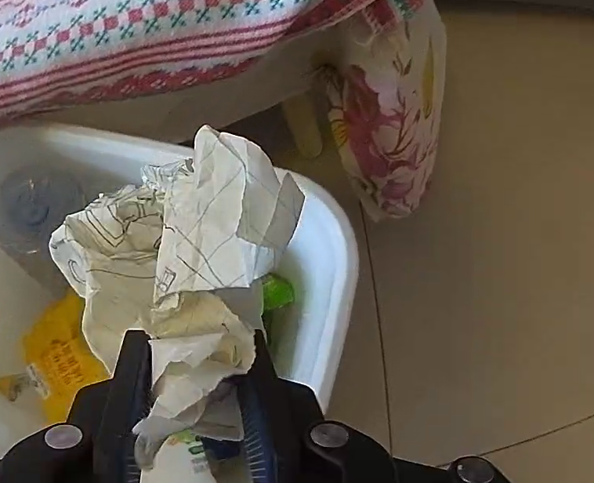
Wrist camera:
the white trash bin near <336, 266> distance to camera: 0.22 metres
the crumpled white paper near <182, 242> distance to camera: 0.11 metres
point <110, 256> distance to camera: 0.14 metres
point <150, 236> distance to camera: 0.14 metres
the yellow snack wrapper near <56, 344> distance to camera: 0.25 metres
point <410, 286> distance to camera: 0.48 metres
